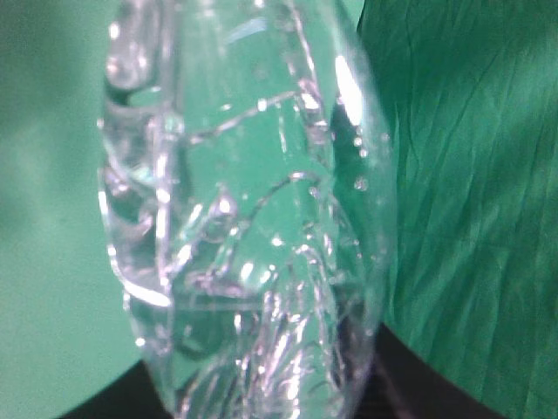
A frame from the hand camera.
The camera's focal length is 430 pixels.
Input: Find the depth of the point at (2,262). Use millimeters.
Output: 162 mm
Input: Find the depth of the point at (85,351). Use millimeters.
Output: 205 mm
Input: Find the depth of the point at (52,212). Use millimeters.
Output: 177 mm
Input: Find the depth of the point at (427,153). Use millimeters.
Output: 406 mm
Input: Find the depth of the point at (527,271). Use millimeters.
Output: 359 mm
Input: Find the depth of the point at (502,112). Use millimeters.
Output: 389 mm
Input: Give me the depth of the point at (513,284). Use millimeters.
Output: 361 mm
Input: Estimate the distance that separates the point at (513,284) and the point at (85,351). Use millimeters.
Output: 327 mm
